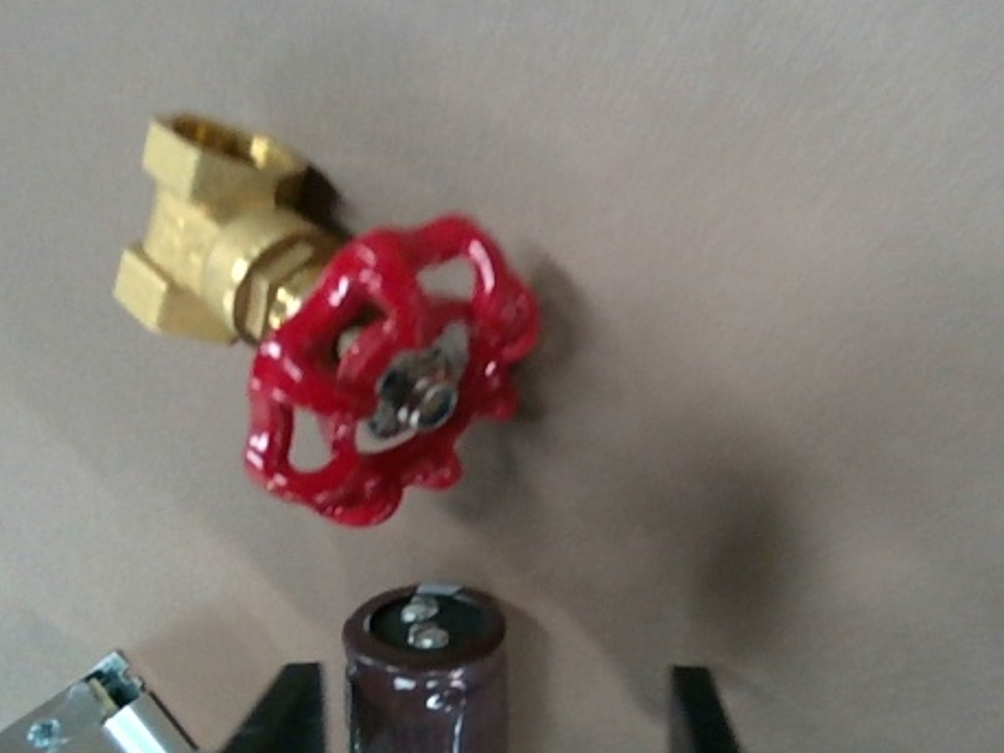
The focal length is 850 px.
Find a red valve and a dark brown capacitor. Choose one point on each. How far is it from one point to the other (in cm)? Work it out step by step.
Red valve: pixel (425, 368), depth ≈ 12.0 cm
Dark brown capacitor: pixel (425, 644), depth ≈ 14.8 cm
Gap in the image plane ≈ 4.7 cm
Depth gap = 14.8 - 12.0 = 2.8 cm
Distance = √(gap in the image plane² + depth gap²) = √(4.7² + 2.8²) = 5.5 cm
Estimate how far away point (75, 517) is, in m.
0.203
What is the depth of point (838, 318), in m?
0.131
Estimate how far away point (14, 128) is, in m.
0.177
